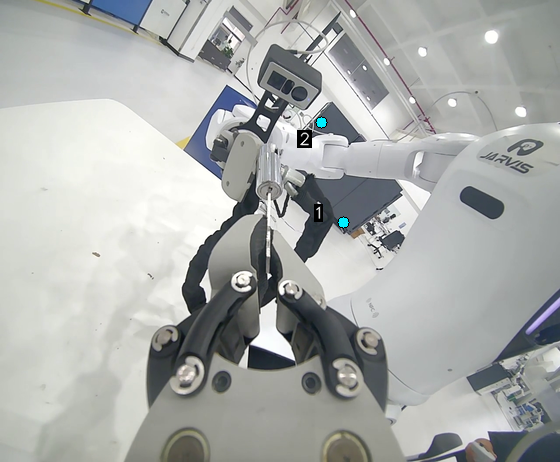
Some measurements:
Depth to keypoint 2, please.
143.4 in

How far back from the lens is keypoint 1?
181.2 in

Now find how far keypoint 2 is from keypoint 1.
82.5 in

